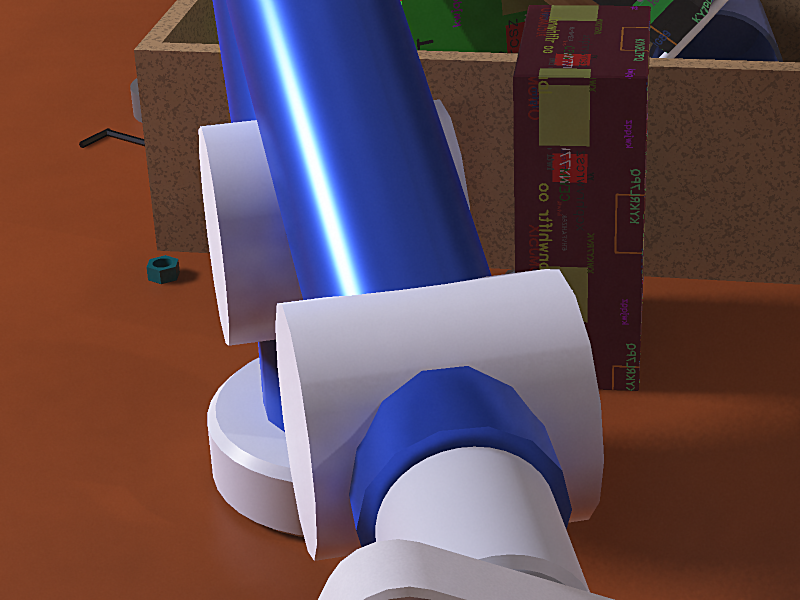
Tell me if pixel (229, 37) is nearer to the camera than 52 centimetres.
No.
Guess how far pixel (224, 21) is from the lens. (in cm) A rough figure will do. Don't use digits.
Seventy-eight centimetres.
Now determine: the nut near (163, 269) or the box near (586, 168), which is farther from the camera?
The nut.
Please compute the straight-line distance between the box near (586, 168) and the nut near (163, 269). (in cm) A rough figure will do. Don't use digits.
Twenty-seven centimetres.
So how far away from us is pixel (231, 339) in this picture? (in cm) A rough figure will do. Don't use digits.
Seventy-five centimetres.
